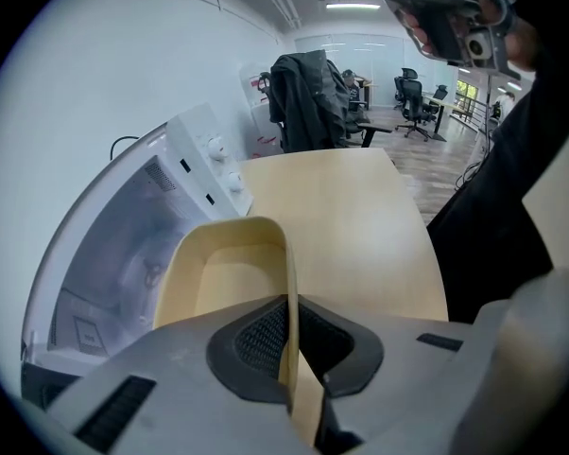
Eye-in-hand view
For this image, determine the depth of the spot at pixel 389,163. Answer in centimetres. 34.5 cm
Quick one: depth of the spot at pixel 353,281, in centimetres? 19.3 cm
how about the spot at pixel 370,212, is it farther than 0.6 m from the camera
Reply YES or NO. NO
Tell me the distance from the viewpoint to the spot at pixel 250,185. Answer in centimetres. 41.6 cm
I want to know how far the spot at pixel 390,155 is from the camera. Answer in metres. 1.631 m
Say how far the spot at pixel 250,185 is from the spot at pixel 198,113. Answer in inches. 10.2 in
